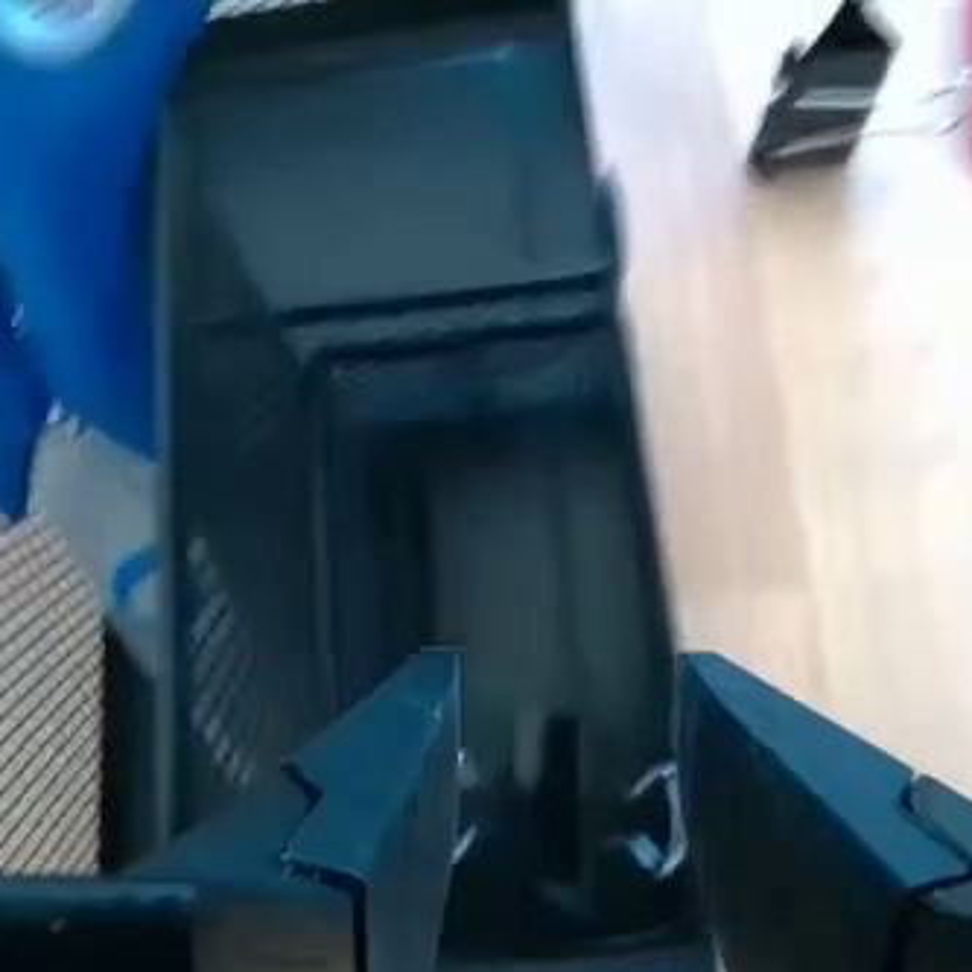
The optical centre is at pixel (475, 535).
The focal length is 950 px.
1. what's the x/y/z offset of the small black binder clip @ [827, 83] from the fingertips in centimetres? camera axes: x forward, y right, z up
[6.6, 5.6, 10.4]
